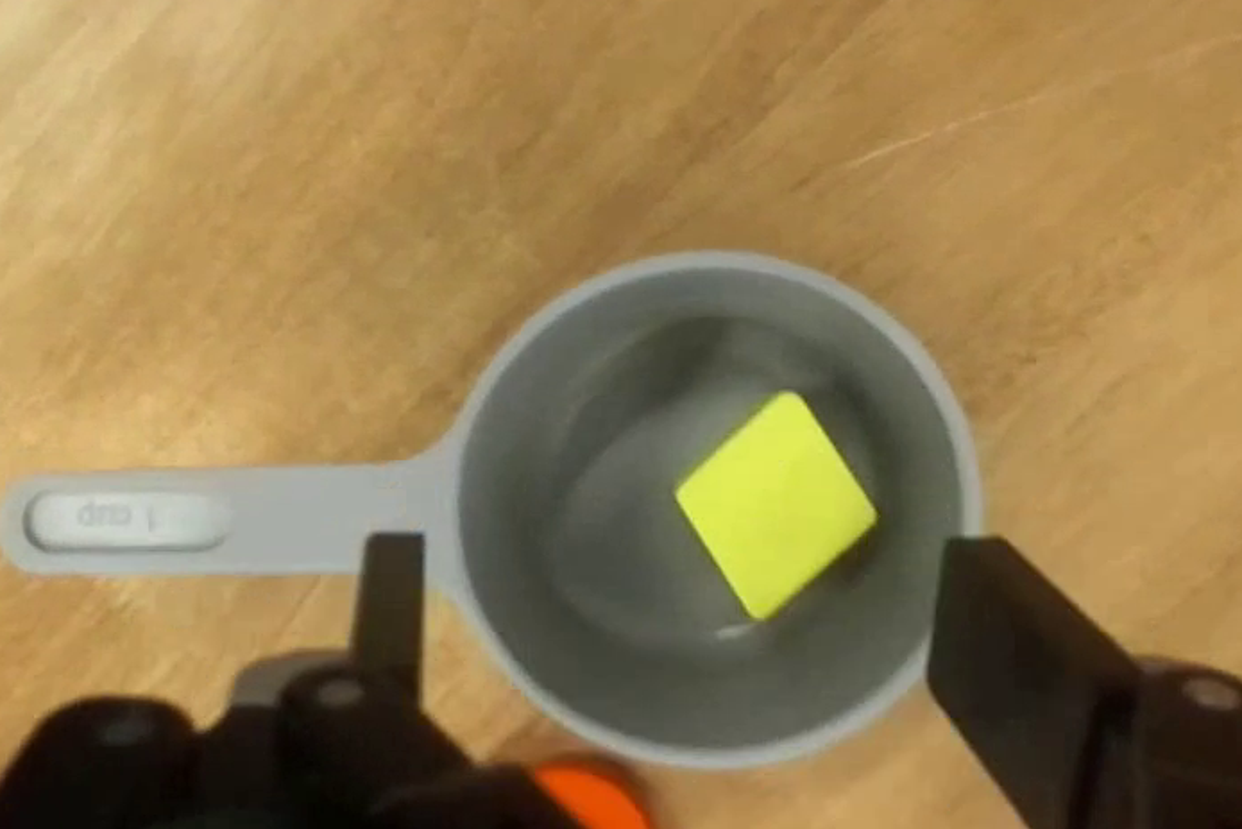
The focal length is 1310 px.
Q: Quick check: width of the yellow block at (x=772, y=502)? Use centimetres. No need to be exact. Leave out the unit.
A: 3
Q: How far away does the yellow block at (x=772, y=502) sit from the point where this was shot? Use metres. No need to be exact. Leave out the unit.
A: 0.23
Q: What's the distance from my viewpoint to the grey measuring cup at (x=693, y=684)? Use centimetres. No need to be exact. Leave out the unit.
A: 25
